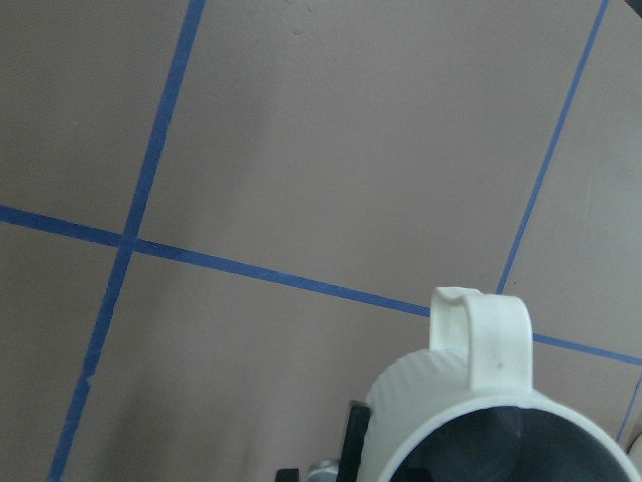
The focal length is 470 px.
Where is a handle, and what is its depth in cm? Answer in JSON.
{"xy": [487, 326], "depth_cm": 15.4}
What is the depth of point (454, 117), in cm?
44.4
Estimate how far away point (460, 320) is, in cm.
18.8
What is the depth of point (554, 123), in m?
0.512
